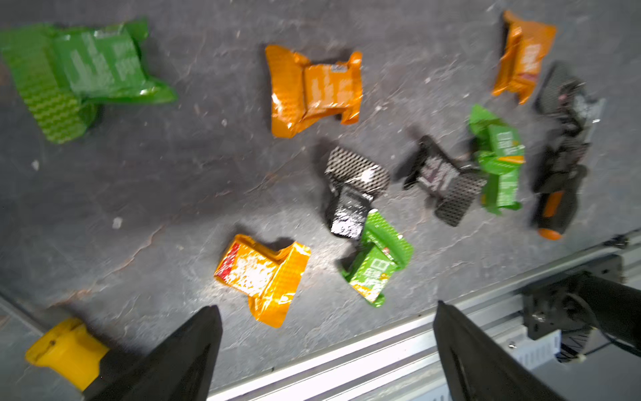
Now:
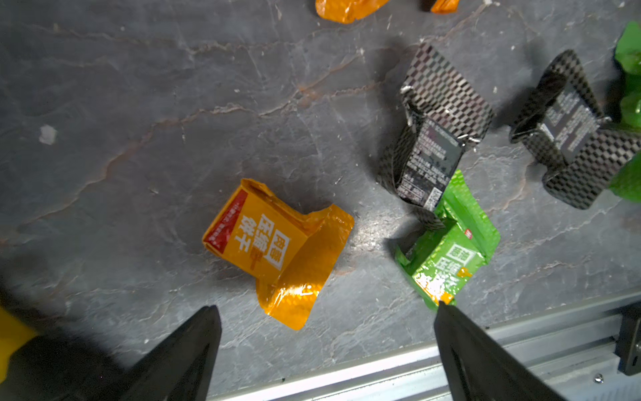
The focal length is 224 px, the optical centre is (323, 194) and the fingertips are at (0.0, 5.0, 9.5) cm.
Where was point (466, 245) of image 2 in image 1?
[383, 258]
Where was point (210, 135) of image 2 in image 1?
[214, 210]
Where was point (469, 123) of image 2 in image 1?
[374, 182]
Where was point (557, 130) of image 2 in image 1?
[431, 179]
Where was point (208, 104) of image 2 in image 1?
[212, 191]
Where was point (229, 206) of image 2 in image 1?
[229, 252]
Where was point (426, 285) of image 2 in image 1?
[361, 288]
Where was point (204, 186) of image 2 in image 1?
[211, 241]
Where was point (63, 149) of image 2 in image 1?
[126, 230]
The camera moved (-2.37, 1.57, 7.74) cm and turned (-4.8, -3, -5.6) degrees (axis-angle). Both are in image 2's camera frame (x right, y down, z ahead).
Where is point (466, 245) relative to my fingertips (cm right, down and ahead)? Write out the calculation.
Same point in image 1: (383, 258)
Lens distortion: small
With the camera's turn undone = (383, 258) rotated by (4.8, 3, 5.6) degrees = (389, 245)
Disparity in x = 389 - 466 = -77 px
Pixels from centre = 389 - 323 = 66 px
Depth = (focal length · move right - pixels from centre · move ahead) / disparity = (224 · (-2.37) - 66 · 7.74) / (-77) = (-530.88 - 510.84) / (-77) = -1041.72 / (-77) = 13.5 cm
Right of the camera ≈ 8.7 cm
Down from the camera ≈ 2.9 cm
From the fingertips = (right, down, depth) - fingertips = (8.7, 2.9, 13.5) - (0.0, 5.0, 9.5) = (8.7, -2.1, 4.0) cm
Between the fingers? no
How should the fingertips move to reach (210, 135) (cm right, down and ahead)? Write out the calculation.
Same point in image 1: (214, 210)
Lens distortion: small, but non-square pixels can throw off triangulation
Estimated depth ≈ 11.4 cm
Right of the camera ≈ -5.8 cm
Down from the camera ≈ -2.8 cm
From the fingertips = (right, down, depth) - fingertips = (-5.8, -2.8, 11.4) - (0.0, 5.0, 9.5) = (-5.8, -7.8, 1.9) cm
Between the fingers? no
